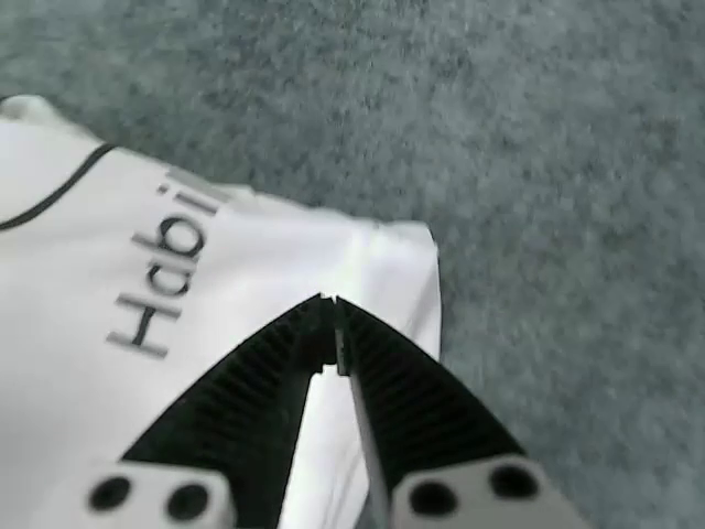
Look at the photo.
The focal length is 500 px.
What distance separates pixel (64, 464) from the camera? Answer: 17.3 centimeters.
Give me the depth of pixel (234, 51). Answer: 16.3 centimeters.
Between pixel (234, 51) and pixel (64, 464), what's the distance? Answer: 15.1 centimeters.
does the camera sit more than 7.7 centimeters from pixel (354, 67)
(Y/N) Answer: Y.
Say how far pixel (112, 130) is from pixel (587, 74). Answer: 16.2 centimeters.
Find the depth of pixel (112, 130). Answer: 16.3 centimeters.
